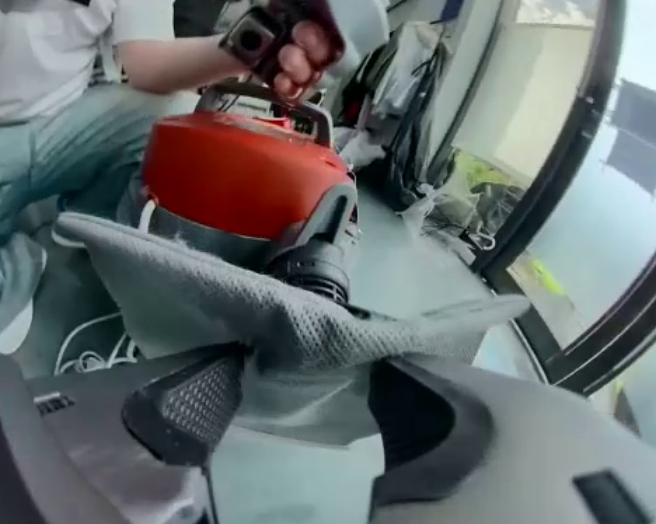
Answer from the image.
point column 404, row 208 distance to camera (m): 1.43
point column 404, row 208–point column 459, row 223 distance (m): 0.38
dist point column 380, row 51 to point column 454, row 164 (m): 1.10
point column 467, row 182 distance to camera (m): 1.49
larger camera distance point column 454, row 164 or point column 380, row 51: point column 454, row 164
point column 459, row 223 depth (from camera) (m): 1.28
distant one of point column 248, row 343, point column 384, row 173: point column 384, row 173
